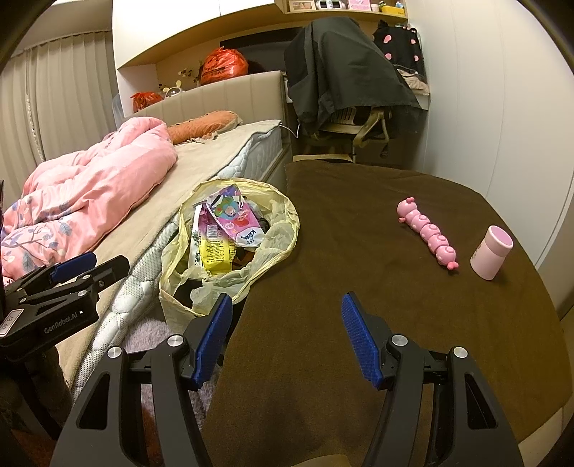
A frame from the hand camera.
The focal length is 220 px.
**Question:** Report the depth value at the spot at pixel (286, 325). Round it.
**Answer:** roughly 8 inches

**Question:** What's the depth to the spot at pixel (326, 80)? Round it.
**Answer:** roughly 34 inches

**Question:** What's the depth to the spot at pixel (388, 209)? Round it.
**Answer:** roughly 14 inches

